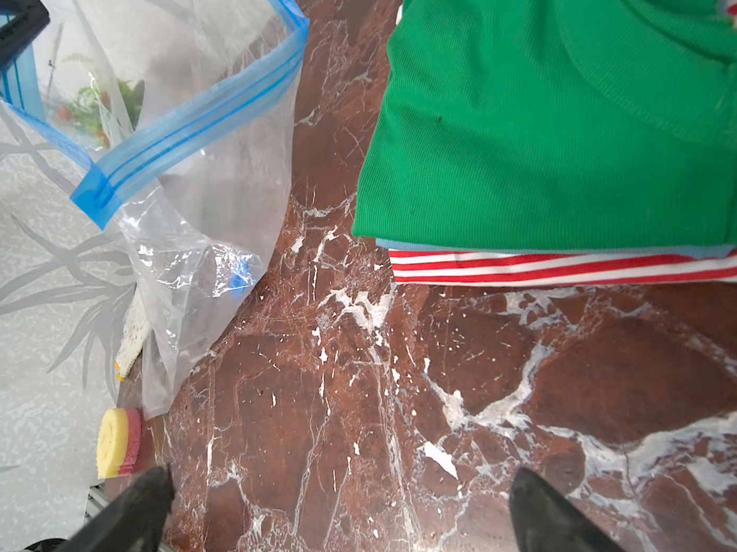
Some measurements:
Is the green garment at pixel x=580, y=118 less than 9cm from the gripper's fingertips? Format: JSON
Answer: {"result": false}
